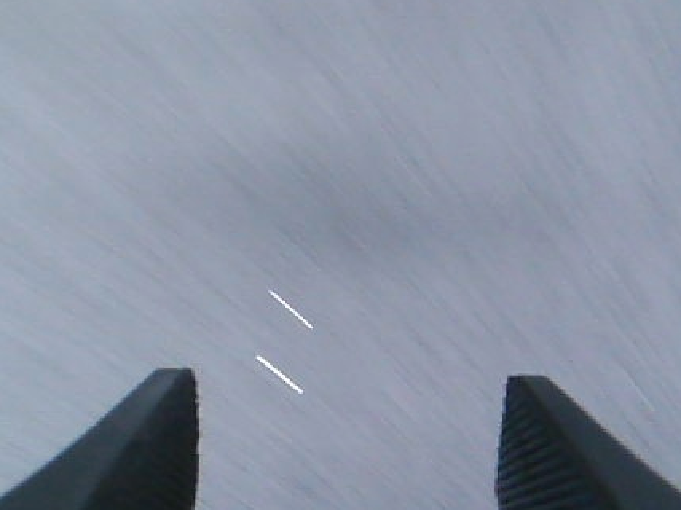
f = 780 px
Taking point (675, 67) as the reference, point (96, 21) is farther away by 2.4 inches.
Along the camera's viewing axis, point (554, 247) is 13.6 inches out.
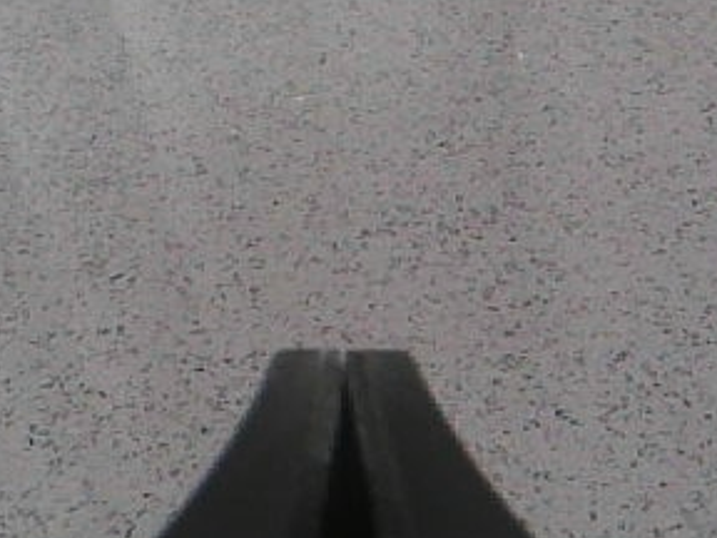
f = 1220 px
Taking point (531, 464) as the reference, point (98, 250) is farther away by 3.5 inches.
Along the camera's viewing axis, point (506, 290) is 15.8 inches out.
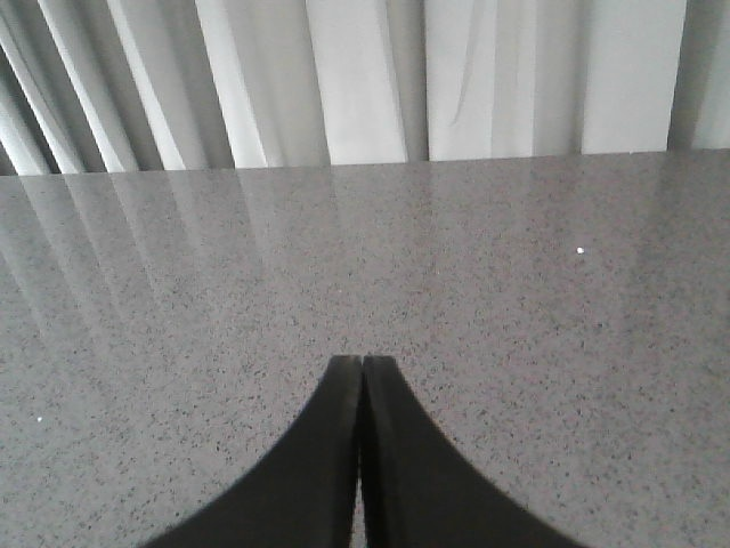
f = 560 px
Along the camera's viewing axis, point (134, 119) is 30.6 inches out.
